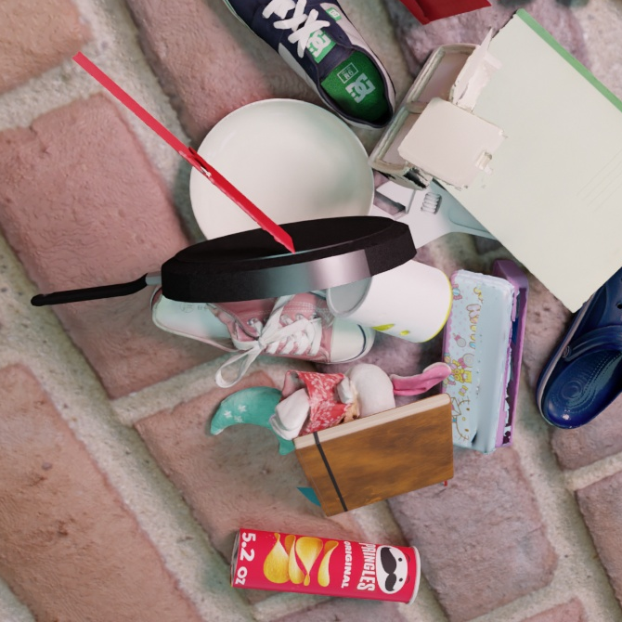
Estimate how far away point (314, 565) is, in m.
0.996
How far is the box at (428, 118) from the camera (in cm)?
76.2
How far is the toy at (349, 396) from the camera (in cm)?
90.8
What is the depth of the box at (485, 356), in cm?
94.1
